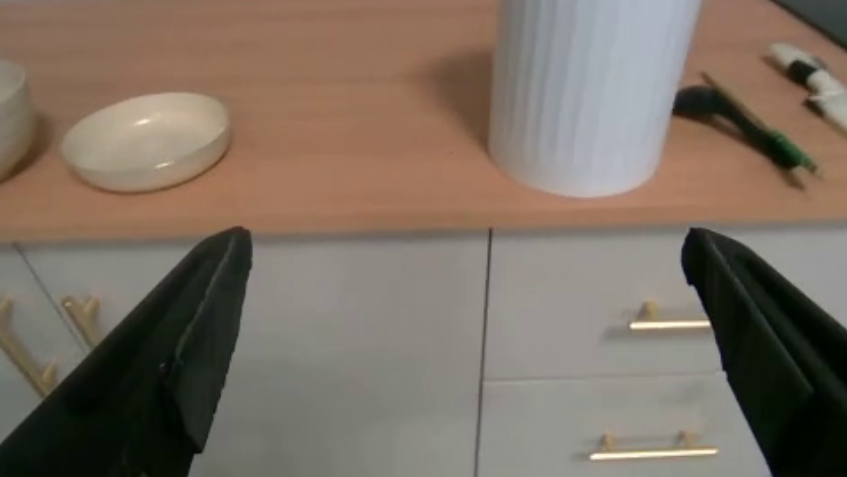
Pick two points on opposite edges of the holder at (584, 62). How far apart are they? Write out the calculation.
True size ~ 12.9 cm
Endpoints: (495, 56), (681, 70)
Apparent size = sqrt((681 - 495)**2 + (70 - 56)**2) = 187 px
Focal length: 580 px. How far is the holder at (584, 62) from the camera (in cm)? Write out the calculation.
Depth = focal length * true size / apparent size = 580 * 12.9 / 187 = 40.0 cm
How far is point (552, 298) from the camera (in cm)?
51.1
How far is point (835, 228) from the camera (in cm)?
46.1
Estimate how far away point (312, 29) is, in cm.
69.7
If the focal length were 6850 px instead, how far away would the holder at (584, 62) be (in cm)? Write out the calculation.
Depth = focal length * true size / apparent size = 6850 * 12.9 / 187 = 472.5 cm
